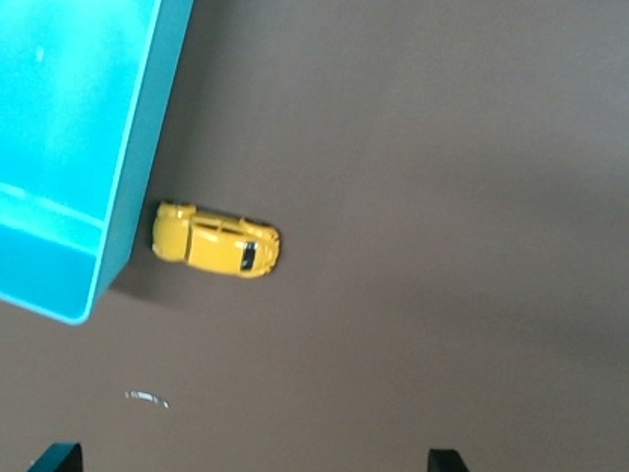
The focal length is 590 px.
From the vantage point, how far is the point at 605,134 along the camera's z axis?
456mm

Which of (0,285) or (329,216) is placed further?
(329,216)

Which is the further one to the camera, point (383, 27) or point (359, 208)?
point (359, 208)

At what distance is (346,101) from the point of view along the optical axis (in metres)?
0.462

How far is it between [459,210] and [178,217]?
0.228 metres

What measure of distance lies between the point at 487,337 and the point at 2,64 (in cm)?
46.7

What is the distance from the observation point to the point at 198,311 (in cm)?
52.3

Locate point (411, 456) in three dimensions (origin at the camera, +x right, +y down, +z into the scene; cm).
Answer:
(9.1, 21.0, 55.0)

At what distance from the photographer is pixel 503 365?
1.695ft

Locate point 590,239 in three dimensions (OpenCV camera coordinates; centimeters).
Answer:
(22.3, 0.3, 48.0)

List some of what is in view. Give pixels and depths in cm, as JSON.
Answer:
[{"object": "bin", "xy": [160, 88], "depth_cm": 42.6}, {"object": "car", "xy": [216, 239], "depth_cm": 46.9}]

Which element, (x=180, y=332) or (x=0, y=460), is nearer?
(x=180, y=332)

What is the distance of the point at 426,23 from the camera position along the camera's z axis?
1.451 feet

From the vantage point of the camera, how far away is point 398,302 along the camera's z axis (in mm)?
507

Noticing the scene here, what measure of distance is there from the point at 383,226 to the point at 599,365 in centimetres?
22.6

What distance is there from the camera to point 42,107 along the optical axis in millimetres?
479

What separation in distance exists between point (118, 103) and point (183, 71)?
61mm

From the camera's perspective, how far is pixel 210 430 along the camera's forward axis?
21.96 inches
